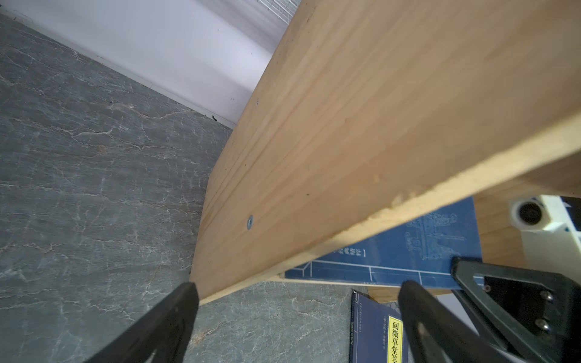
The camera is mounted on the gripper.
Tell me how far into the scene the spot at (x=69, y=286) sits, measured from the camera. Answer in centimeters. 22.3 centimeters
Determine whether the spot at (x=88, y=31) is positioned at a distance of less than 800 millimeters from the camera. yes
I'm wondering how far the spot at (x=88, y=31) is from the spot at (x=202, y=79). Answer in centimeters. 18.4 centimeters
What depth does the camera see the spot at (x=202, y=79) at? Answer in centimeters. 41.8 centimeters
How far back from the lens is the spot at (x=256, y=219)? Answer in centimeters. 14.3 centimeters
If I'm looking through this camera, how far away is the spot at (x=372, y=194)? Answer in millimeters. 68 millimeters
